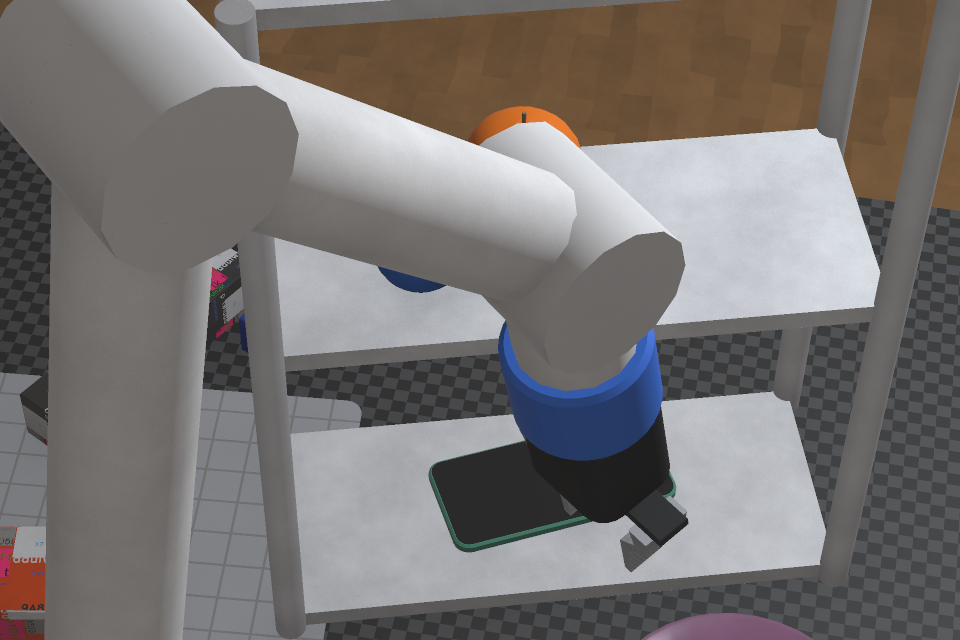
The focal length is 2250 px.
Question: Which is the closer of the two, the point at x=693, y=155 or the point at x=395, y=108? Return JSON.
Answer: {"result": "point at x=693, y=155"}

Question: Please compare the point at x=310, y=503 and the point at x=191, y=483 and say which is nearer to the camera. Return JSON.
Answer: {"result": "point at x=191, y=483"}

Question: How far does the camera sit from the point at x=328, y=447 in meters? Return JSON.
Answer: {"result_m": 1.58}

